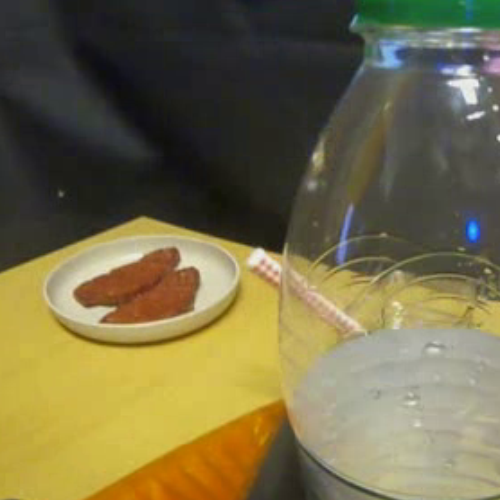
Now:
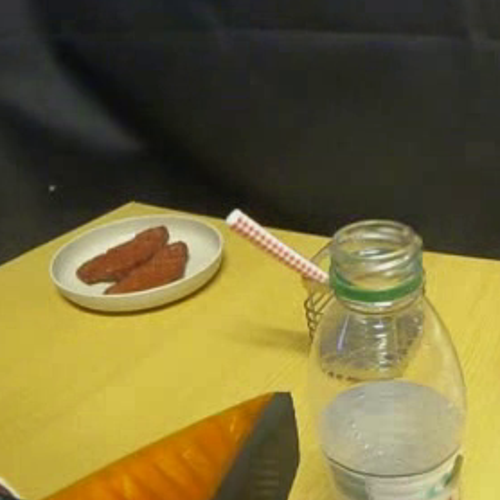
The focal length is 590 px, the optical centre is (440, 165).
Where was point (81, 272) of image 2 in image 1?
[80, 293]
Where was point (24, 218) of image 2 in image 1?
[29, 224]
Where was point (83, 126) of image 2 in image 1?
[98, 131]
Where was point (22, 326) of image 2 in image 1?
[15, 346]
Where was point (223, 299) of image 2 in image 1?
[234, 340]
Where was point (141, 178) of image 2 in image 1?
[154, 191]
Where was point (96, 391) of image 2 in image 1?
[82, 435]
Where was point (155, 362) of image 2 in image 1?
[152, 407]
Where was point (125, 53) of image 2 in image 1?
[147, 55]
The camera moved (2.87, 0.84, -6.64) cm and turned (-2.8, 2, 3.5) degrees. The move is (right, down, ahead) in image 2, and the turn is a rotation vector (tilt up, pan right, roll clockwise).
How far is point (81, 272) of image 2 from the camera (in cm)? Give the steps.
Same point in image 1: (80, 293)
Lens distortion: too large to triangulate
Depth ≈ 55.8 cm
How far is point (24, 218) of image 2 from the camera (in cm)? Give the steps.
Same point in image 1: (29, 224)
Lens distortion: too large to triangulate
Depth ≈ 91.8 cm
